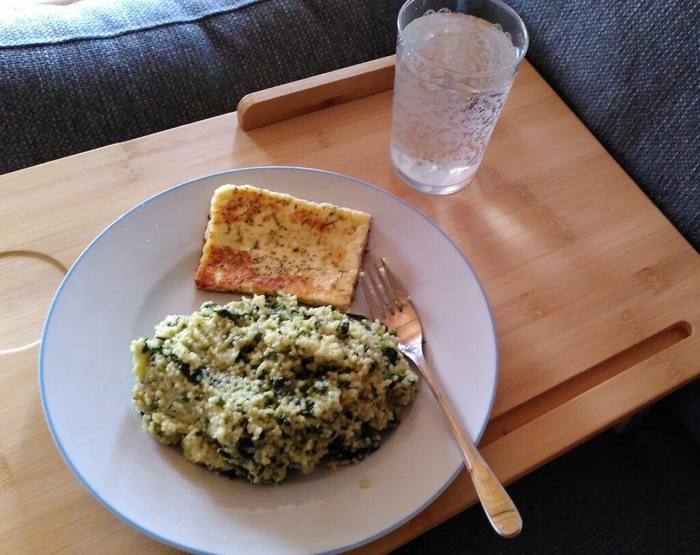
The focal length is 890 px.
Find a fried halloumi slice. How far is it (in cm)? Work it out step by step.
Location: (281, 246)
Edge pixels: (204, 236), (361, 258)
Span in pixels = √((361 − 204)² + (258 − 236)²) = 159 px
Physical span ≈ 10.3 cm
Distance = focal length × physical span ÷ span in pixels = 890 × 10.3 ÷ 159 = 57.7 cm
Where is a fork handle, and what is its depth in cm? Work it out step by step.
Location: (476, 465)
Edge pixels: (414, 352), (515, 535)
Span in pixels = √((515 − 414)² + (535 − 352)²) = 209 px
Physical span ≈ 11.3 cm
Distance = focal length × physical span ÷ span in pixels = 890 × 11.3 ÷ 209 = 48.1 cm
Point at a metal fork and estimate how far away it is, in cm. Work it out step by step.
Location: (412, 346)
Edge pixels: (368, 262), (515, 535)
Span in pixels = √((515 − 368)² + (535 − 262)²) = 310 px
Physical span ≈ 18.9 cm
Distance = focal length × physical span ÷ span in pixels = 890 × 18.9 ÷ 310 = 54.3 cm
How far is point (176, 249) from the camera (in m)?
0.57
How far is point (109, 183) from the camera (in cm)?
61.1
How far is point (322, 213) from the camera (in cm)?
58.4
